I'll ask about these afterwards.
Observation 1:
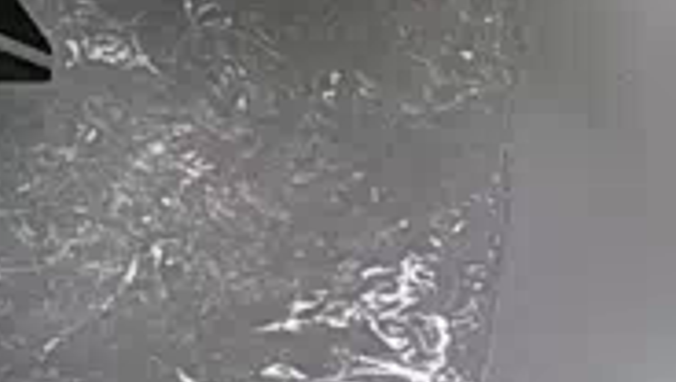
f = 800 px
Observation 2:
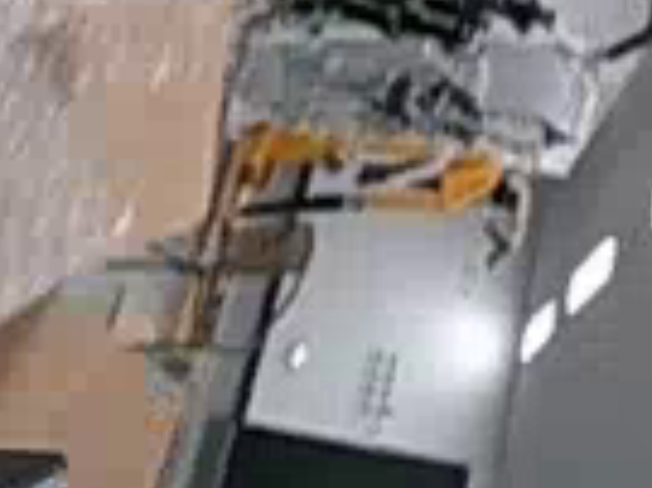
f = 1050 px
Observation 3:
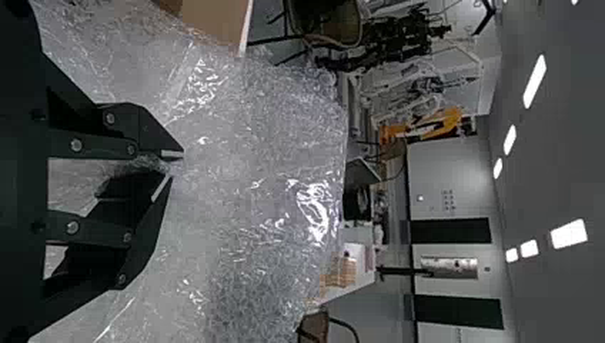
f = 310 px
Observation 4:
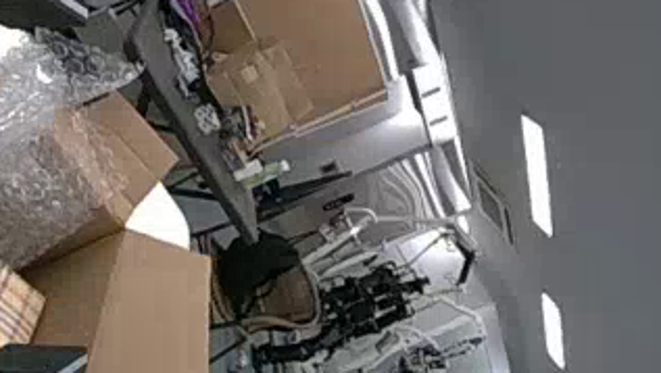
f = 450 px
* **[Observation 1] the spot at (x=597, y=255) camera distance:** 22.8 centimetres
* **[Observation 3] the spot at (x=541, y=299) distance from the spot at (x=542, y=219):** 167.8 centimetres
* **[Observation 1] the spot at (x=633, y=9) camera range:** 27.9 centimetres
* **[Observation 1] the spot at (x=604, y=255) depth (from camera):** 23.0 centimetres
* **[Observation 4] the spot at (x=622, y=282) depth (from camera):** 353.1 centimetres
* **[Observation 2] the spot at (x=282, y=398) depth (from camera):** 1031.9 centimetres
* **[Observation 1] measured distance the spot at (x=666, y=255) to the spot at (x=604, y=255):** 2.8 centimetres
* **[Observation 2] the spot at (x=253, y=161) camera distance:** 672.3 centimetres
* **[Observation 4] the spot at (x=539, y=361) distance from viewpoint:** 684.6 centimetres
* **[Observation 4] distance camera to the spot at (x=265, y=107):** 185.9 centimetres
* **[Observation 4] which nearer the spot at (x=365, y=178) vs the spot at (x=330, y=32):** The spot at (x=330, y=32)
